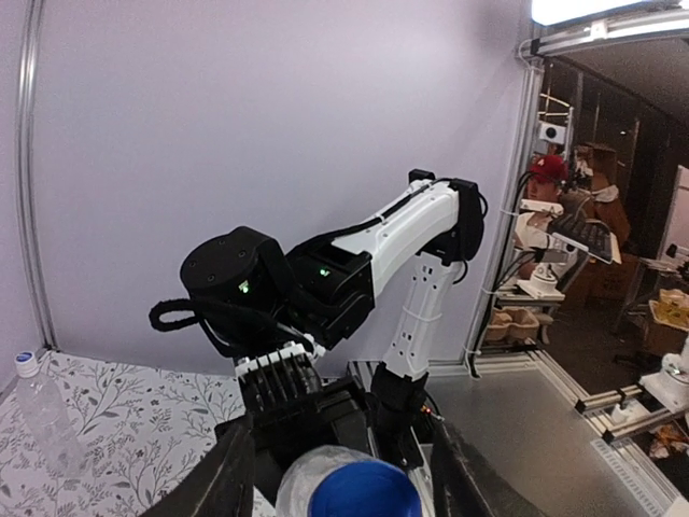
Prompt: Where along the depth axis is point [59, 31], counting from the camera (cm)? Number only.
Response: 49.2

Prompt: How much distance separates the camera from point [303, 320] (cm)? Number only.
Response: 29.2

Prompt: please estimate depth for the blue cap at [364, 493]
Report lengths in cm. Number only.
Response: 7.9

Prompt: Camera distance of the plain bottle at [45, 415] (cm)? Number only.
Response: 34.1

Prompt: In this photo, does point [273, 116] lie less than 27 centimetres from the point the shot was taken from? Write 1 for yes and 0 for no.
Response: 0

